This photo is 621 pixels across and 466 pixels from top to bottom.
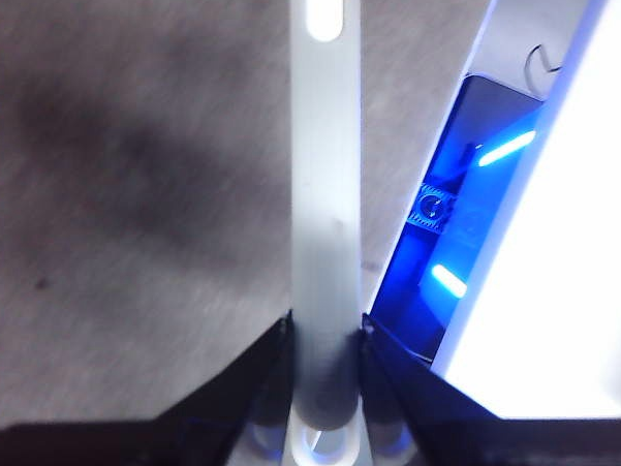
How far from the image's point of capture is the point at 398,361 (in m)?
0.10

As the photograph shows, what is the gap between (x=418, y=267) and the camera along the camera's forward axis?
0.85 meters

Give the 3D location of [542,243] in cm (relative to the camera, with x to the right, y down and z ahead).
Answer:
(11.5, 0.5, 22.9)

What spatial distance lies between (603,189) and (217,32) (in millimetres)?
203

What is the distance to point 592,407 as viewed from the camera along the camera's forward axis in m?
0.24

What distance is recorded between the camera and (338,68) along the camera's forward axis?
0.11 metres

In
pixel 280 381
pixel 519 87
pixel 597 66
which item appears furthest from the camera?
pixel 519 87

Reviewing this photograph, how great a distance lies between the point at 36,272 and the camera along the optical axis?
9.06 inches

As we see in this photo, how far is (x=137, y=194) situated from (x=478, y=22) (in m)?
0.18

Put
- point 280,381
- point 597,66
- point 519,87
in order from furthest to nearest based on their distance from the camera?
point 519,87 > point 597,66 > point 280,381

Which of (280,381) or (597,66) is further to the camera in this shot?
(597,66)

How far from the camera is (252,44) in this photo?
0.741ft

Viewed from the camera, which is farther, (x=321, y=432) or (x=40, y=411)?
(x=40, y=411)

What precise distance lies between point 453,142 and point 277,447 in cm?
82.1

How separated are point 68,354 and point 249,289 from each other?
92mm

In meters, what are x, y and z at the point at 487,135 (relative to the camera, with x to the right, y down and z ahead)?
(0.323, -0.178, 0.852)

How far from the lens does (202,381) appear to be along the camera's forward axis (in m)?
0.23

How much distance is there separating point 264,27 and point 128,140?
0.275ft

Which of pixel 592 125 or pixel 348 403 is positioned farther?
pixel 592 125

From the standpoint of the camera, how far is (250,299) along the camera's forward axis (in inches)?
9.17

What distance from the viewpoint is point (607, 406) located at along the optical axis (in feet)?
0.78

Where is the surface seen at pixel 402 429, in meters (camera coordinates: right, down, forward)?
(0.016, 0.035, 0.084)

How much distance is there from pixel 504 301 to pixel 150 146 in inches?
7.41
